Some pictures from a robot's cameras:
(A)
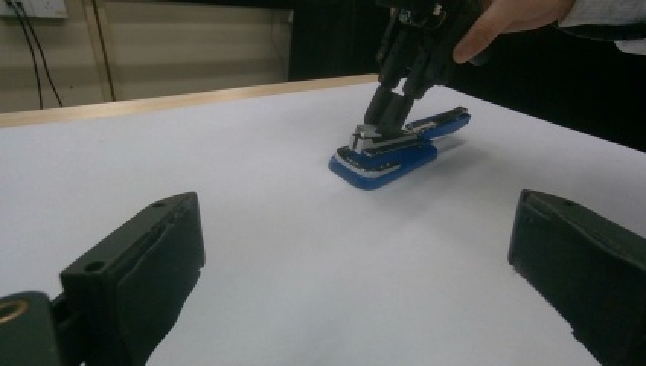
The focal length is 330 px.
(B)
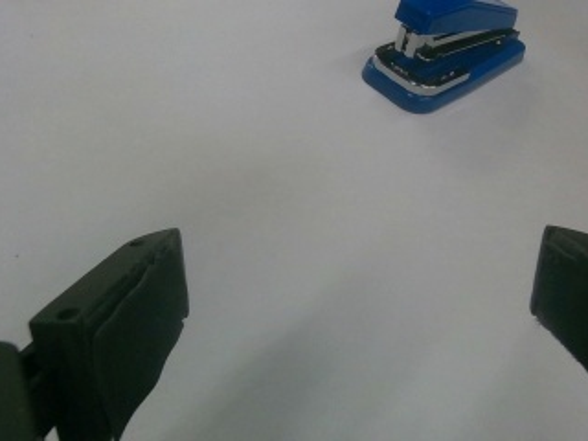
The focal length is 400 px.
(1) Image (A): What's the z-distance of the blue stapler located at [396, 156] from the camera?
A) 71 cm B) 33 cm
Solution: B
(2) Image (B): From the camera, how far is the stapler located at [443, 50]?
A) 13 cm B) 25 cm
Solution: B
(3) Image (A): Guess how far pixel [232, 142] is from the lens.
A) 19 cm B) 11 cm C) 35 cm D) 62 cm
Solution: C
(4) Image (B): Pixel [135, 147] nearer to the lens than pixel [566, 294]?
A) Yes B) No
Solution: B
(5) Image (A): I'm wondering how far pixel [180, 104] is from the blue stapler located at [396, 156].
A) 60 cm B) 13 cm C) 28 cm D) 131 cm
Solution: C
